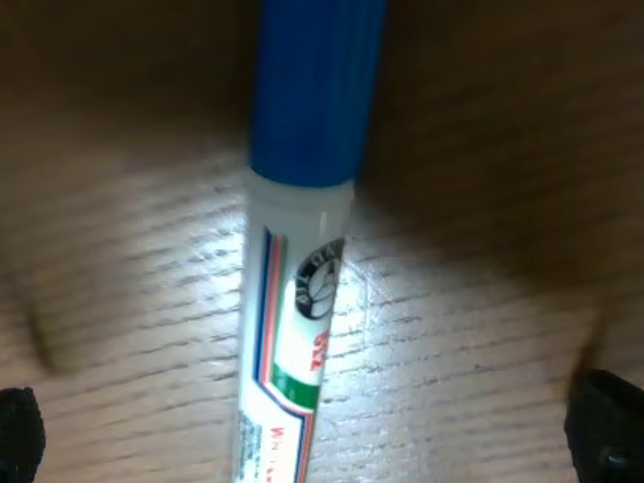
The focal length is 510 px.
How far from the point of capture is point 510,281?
0.091 metres

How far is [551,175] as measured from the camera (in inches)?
3.21

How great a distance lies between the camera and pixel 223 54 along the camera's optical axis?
2.85 inches

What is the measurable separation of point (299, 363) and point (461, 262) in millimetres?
33

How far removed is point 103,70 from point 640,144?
8.0 cm

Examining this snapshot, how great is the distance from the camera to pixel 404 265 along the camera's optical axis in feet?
0.294

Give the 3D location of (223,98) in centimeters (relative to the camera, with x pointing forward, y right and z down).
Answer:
(7.6, -1.5, -2.1)

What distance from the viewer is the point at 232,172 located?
0.081 meters

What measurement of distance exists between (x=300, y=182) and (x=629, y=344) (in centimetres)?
7.1

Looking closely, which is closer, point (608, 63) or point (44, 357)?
point (608, 63)

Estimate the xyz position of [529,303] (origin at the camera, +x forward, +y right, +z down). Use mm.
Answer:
(93, 36, 11)

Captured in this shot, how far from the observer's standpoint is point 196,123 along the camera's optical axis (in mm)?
78

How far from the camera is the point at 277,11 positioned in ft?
0.200

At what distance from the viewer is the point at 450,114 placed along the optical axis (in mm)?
77

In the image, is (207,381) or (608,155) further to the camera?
(207,381)

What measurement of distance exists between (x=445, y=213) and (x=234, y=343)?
4.7 centimetres

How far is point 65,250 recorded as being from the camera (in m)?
0.089

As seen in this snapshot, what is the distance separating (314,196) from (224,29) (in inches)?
1.06

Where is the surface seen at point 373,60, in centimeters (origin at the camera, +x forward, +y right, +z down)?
(6.6, 0.6, -2.3)

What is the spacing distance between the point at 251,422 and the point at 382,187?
0.150 ft
